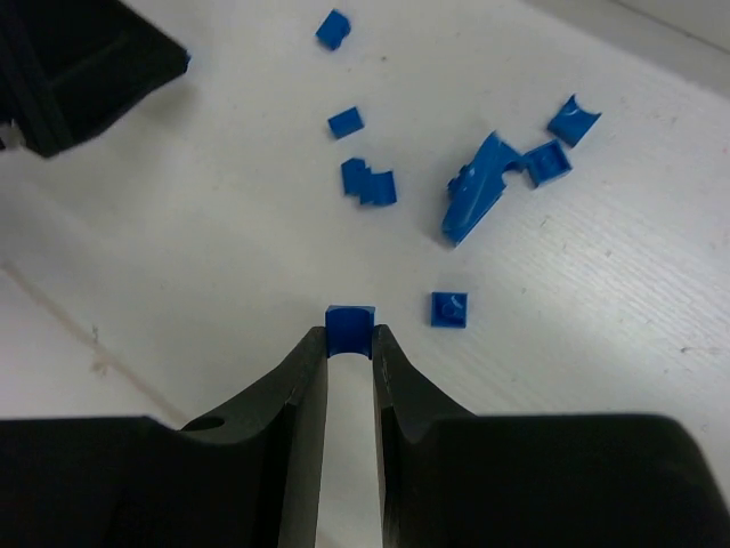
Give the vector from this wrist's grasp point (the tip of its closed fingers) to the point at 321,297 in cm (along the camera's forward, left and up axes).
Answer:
(7.3, 1.7, 0.9)

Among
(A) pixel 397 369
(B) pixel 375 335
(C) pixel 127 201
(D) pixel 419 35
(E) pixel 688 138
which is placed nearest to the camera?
(A) pixel 397 369

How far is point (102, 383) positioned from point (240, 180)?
0.426ft

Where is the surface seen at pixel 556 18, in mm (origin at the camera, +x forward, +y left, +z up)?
(211, -89, 122)

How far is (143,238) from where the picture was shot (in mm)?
240

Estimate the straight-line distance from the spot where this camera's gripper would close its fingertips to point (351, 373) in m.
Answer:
0.073

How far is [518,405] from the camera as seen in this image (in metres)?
0.204

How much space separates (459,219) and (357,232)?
54mm

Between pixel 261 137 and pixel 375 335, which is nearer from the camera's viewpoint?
pixel 375 335

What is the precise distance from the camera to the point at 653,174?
200 mm

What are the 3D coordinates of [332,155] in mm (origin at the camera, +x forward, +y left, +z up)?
(225, 17, 61)

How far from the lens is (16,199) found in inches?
10.03

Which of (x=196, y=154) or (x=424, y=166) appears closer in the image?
(x=424, y=166)

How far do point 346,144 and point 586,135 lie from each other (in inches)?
4.45

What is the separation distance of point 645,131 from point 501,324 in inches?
4.28

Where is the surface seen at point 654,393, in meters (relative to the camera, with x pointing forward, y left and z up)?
(0.195, -0.125, -0.051)

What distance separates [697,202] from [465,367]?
0.125 metres

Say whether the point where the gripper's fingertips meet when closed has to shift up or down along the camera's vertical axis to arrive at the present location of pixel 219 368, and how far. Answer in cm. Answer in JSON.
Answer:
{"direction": "down", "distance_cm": 2.7}

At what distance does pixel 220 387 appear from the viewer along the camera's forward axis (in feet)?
0.746

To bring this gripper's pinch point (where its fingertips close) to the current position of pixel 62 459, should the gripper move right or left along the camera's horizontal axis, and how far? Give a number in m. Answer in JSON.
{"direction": "left", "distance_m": 0.017}

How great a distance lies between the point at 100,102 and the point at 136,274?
0.094 meters

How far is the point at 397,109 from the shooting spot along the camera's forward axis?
221 mm

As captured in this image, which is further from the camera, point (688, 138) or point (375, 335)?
point (688, 138)

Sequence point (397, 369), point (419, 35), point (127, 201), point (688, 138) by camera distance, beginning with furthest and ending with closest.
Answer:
point (127, 201)
point (419, 35)
point (688, 138)
point (397, 369)

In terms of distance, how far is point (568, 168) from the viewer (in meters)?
0.198

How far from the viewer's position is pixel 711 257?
7.65 inches

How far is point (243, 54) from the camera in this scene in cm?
23.7
